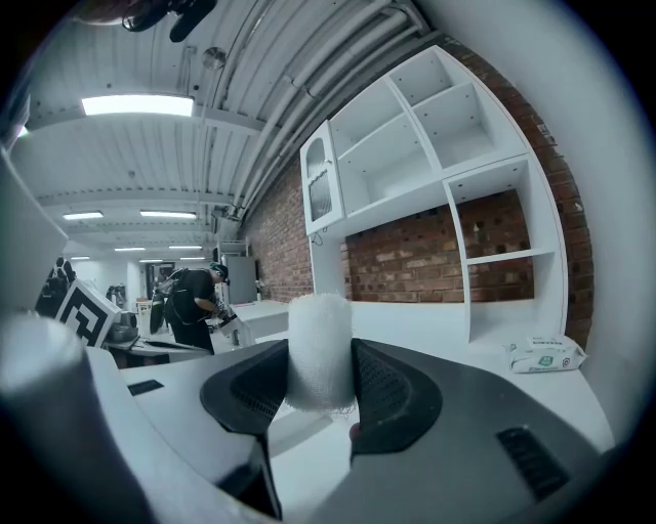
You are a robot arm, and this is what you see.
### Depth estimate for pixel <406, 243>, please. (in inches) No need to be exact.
30 in

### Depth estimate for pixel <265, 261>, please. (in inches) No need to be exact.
90 in

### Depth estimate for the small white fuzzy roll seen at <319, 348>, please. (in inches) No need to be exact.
3 in

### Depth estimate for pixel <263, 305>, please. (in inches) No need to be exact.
68 in

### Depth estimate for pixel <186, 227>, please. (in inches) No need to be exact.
128 in

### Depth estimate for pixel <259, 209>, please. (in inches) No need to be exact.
98 in

